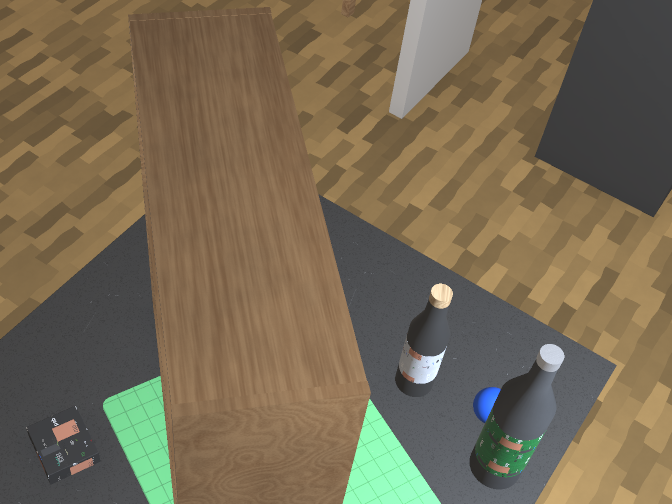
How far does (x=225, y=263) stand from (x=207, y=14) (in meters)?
0.37

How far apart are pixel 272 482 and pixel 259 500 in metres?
0.04

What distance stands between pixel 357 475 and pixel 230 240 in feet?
1.99

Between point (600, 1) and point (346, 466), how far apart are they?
194.5 cm

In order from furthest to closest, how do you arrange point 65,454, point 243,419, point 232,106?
point 65,454
point 232,106
point 243,419

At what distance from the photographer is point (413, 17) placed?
8.903 ft

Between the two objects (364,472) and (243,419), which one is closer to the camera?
(243,419)

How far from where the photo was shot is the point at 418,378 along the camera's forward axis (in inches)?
55.47

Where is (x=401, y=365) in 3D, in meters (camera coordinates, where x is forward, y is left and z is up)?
(1.420, -0.099, -0.172)

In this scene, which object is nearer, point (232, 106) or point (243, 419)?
point (243, 419)

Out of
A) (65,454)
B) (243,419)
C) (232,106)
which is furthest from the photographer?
(65,454)

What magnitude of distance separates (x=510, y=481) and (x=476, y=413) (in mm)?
113

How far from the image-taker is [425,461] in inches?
54.47

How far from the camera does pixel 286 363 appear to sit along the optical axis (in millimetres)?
790

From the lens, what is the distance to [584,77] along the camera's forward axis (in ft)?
8.73

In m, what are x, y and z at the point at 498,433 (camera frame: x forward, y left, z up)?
(1.268, -0.218, -0.244)

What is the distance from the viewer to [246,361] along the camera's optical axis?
0.79 metres

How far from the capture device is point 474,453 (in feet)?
4.47

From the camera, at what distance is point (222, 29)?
106.3 centimetres

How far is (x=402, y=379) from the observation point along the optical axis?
1433 millimetres

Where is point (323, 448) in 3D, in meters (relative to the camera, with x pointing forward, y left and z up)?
(0.843, 0.011, -0.177)

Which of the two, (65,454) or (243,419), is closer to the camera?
(243,419)

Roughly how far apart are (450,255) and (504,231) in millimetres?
196
